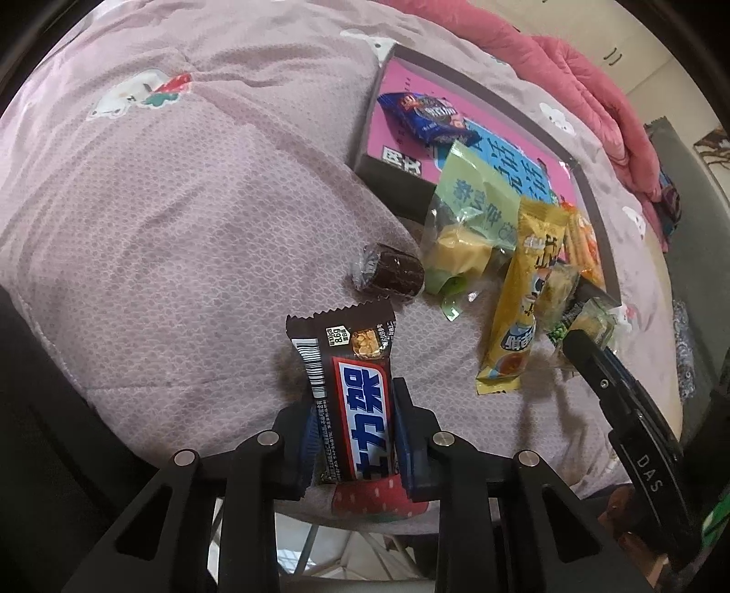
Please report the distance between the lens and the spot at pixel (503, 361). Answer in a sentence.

In camera coordinates, the spot at pixel (503, 361) has a depth of 146 mm.

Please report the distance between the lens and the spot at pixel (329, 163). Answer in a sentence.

In camera coordinates, the spot at pixel (329, 163) has a depth of 138 mm.

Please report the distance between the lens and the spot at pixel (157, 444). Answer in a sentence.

In camera coordinates, the spot at pixel (157, 444) has a depth of 100 mm.

